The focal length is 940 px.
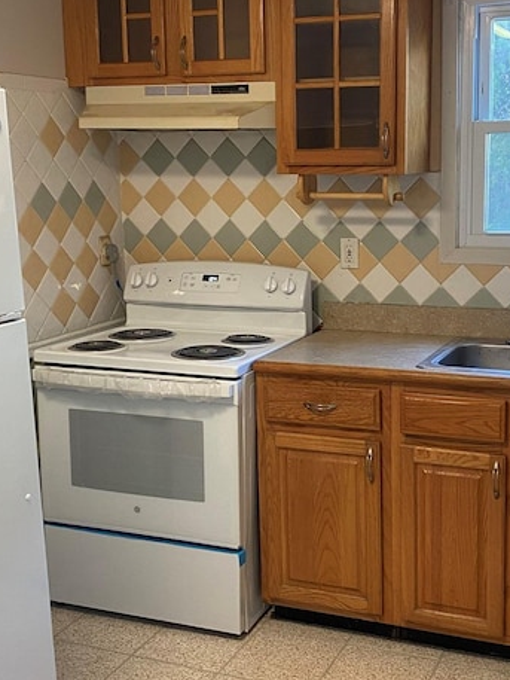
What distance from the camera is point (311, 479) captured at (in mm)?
2939

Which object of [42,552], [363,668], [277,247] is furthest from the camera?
[277,247]

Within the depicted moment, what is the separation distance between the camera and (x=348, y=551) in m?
2.92

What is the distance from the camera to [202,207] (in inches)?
143

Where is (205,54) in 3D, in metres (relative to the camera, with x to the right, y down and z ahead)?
(-0.17, -0.97, 3.22)

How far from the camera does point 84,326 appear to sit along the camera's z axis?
362cm

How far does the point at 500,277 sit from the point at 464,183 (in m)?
0.35

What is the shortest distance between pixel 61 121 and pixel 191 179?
1.72ft

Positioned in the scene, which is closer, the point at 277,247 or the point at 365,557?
the point at 365,557

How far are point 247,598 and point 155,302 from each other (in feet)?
3.99

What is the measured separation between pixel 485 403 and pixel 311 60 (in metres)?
1.27

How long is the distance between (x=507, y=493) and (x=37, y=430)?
5.20 ft

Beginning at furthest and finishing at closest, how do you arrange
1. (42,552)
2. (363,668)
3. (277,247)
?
(277,247) > (363,668) > (42,552)

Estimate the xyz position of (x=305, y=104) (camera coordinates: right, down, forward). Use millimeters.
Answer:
(169, -777, 3102)

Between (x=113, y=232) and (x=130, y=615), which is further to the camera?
(x=113, y=232)

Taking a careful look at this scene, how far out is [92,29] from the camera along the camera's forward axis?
3.37 m

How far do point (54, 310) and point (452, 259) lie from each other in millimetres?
1439

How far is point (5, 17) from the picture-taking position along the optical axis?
10.2ft

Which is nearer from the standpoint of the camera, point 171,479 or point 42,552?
point 42,552

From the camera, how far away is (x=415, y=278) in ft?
10.9

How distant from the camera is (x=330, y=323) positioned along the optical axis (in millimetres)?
3470

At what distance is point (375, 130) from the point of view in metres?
3.01

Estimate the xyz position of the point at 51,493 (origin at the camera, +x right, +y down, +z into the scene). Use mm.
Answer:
(-690, 522, 3241)
